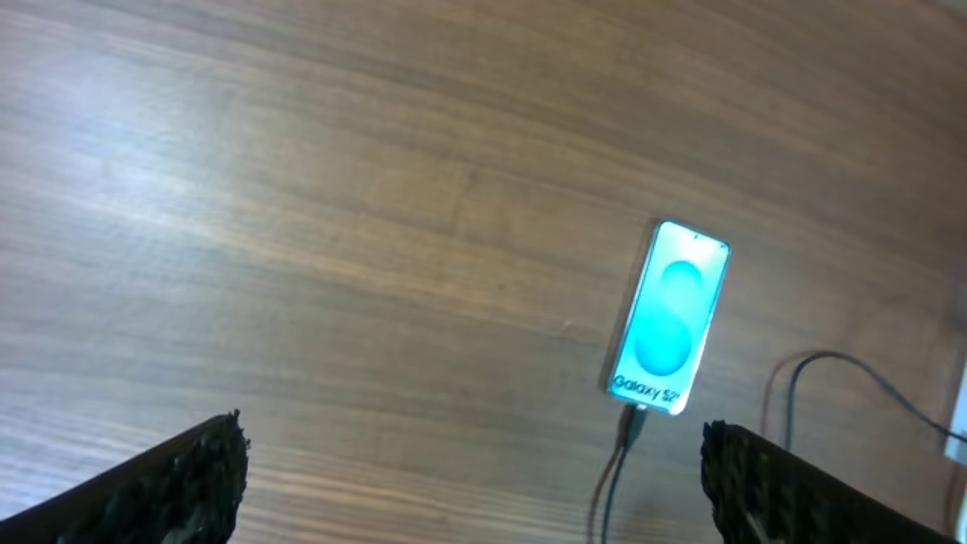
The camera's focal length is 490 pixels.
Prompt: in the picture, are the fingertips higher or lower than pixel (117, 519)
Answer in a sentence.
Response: In the picture, the fingertips appear higher than pixel (117, 519).

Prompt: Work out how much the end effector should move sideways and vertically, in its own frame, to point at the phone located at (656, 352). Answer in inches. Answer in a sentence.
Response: The in-plane displacement from the gripper axis to the phone located at (656, 352) amounts to 5.4 inches right and 6.1 inches down.

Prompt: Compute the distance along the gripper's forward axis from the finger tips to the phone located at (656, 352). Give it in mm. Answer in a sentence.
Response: Moving straight along its axis, the tool tip reaches the level of the phone located at (656, 352) after 251 millimeters.

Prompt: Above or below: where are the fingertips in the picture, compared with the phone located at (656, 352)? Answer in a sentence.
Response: In the picture, the fingertips are below the phone located at (656, 352).

